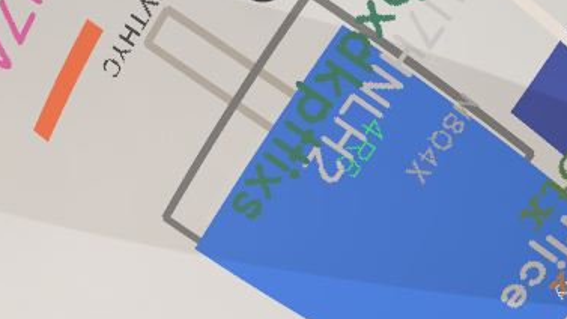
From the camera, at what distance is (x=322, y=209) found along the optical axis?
0.220 meters

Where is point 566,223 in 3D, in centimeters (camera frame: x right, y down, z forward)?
(13.3, 3.1, 20.8)

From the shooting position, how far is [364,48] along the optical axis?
20.3 centimetres

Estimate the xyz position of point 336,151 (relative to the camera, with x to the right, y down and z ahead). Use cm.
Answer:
(2.3, -0.4, 21.4)

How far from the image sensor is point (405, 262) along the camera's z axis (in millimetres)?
221

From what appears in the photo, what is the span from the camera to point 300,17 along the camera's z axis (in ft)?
0.669

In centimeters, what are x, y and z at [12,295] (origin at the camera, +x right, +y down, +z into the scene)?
(-16.0, 7.8, 25.5)

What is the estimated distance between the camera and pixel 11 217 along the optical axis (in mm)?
244

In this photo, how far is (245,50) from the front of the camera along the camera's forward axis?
0.688 ft

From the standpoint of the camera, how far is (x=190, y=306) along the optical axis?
0.787 feet

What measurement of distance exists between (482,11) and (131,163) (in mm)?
172

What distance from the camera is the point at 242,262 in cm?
23.1

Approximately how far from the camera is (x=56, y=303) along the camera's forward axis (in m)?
0.251
